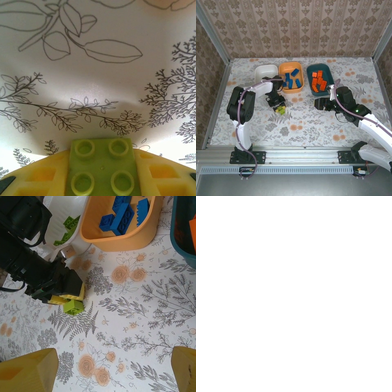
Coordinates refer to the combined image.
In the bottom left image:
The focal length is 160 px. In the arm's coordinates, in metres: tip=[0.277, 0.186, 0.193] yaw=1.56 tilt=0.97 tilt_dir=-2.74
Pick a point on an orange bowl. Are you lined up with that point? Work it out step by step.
Orange bowl: pixel (119, 241)
Going straight down, the gripper lands at: (175, 359)
Error right in the picture ≈ -0.052 m
Error up in the picture ≈ 0.201 m
Picture right, in the arm's axes = (cos(yaw), sin(yaw)) = (cos(1.56), sin(1.56)) = (0.011, 1.000)
Picture up, in the arm's axes = (-sin(yaw), cos(yaw)) = (-1.000, 0.011)
Move = error right × picture right + error up × picture up = -0.052 × (0.011, 1.000) + 0.201 × (-1.000, 0.011) = (-0.202, -0.050) m
Target = tip + move = (0.277, 0.186) + (-0.202, -0.050) = (0.075, 0.136) m
Distance to move = √((-0.202)² + (-0.050)²) = 0.208 m
Lined up (within 0.02 m)? 0.208 ≥ 0.02, so no
